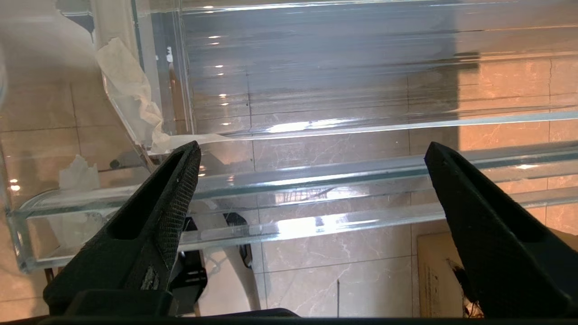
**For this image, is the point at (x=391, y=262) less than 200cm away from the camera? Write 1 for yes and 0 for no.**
1

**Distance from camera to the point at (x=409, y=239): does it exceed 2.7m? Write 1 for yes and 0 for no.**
0

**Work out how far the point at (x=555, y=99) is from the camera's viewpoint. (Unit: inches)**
43

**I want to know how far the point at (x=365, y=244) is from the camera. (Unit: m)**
1.07

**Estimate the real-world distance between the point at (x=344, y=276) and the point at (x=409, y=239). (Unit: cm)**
28

